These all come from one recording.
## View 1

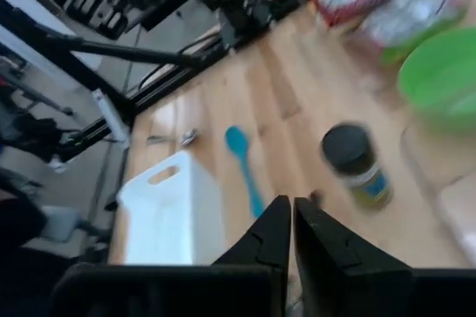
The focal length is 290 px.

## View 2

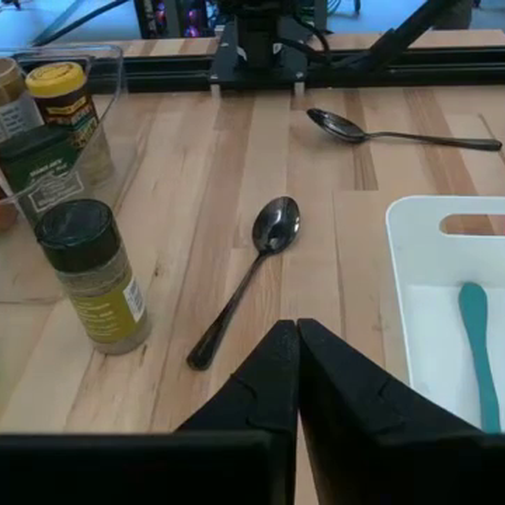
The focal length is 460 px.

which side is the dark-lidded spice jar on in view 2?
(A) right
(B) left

(B) left

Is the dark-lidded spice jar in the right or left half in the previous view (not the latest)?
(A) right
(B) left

(A) right

